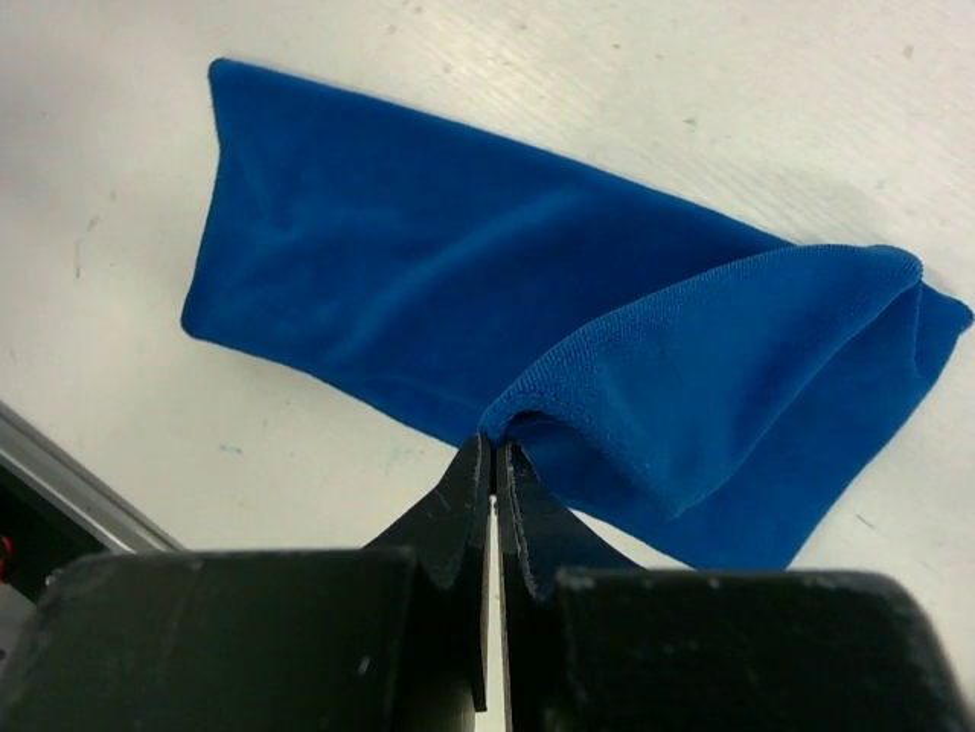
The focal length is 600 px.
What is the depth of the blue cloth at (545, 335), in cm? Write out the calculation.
Physical span ≈ 36.7 cm
Opposite edges: (203, 237), (892, 435)
Span in the image = √((892 - 203)² + (435 - 237)²) = 717 px
Distance = focal length · physical span / span in the image = 600 · 36.7 / 717 = 30.7 cm
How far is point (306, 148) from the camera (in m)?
0.309
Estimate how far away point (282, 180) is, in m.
0.316
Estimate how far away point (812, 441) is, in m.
0.272
